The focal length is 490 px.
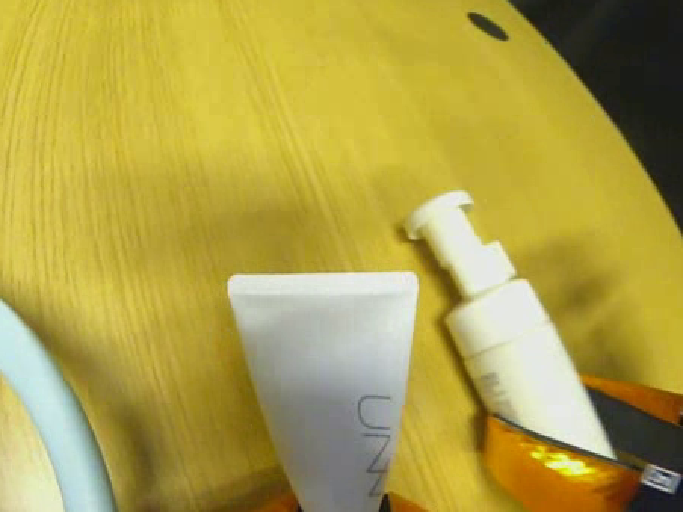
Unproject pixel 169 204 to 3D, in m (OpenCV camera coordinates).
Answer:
(-0.073, -0.026, 0.197)

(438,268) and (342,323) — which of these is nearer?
(342,323)

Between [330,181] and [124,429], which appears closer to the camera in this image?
[124,429]

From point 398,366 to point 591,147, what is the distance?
463mm

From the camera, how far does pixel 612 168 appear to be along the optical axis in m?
0.458

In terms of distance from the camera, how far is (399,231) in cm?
24.9

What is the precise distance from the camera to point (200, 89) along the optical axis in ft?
0.782

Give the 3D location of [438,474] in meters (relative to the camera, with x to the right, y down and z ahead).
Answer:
(0.043, 0.107, 0.187)

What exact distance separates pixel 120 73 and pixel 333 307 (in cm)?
21.0

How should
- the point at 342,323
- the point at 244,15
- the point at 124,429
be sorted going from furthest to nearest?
the point at 244,15
the point at 124,429
the point at 342,323

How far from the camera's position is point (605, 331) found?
0.987ft

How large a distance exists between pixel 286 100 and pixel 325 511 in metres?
0.236

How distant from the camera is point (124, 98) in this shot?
0.700ft

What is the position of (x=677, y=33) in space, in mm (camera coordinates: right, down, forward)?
(469, -379, 498)

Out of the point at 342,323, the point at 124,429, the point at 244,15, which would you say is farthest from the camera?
the point at 244,15

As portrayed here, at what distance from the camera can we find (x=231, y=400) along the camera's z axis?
16.7 centimetres

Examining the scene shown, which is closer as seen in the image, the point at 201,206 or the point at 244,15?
the point at 201,206

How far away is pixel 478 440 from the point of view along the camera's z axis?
206 mm

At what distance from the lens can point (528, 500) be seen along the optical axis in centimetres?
17.0

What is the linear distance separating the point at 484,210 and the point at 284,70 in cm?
15.8

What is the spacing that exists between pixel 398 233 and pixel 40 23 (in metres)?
0.257

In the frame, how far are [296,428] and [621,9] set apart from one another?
2.621 ft

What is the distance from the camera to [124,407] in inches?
5.84
